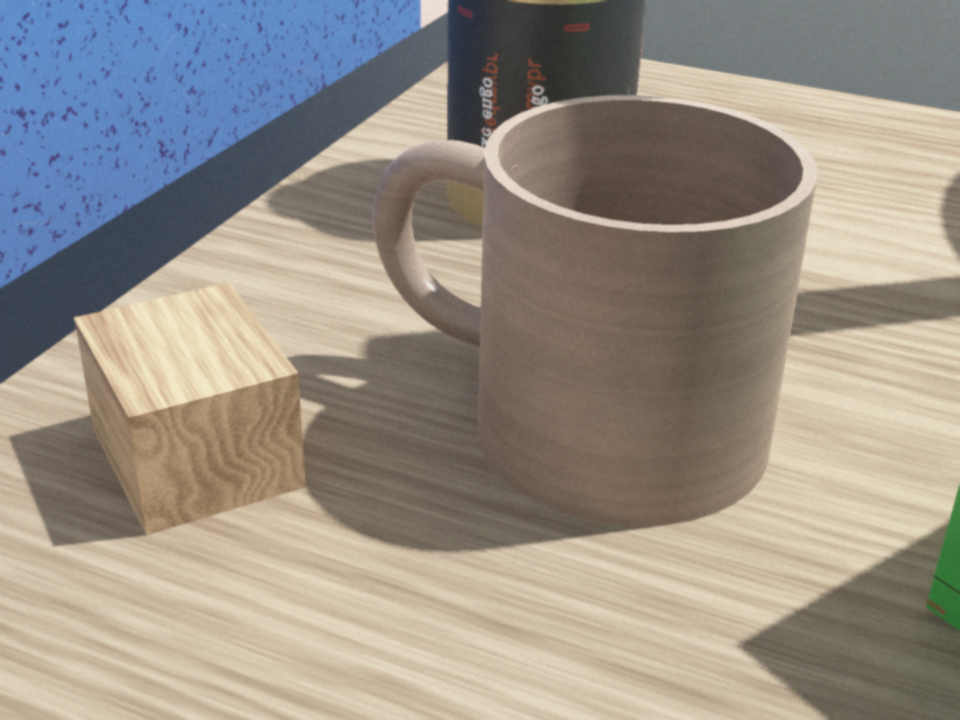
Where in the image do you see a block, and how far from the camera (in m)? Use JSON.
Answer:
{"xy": [192, 405], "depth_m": 0.287}

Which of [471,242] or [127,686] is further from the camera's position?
[471,242]

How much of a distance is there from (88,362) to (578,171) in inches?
5.03

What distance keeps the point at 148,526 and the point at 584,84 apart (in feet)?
0.63

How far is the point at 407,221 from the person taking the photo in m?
0.34

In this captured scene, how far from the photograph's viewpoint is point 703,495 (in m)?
0.30

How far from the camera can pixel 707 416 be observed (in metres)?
0.29

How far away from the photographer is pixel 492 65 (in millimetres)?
400

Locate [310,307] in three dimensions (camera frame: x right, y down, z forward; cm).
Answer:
(-4.9, -1.5, 38.5)

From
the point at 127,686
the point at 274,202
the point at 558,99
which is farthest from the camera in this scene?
the point at 274,202

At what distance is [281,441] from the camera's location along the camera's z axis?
11.96 inches

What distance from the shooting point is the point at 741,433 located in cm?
30.0

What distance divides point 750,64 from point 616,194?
26.0 cm

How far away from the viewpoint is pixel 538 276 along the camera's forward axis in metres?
0.28

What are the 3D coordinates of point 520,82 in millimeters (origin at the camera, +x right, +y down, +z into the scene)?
(12, -84, 399)

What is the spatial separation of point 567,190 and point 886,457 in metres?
0.10

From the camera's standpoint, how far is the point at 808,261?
415 mm
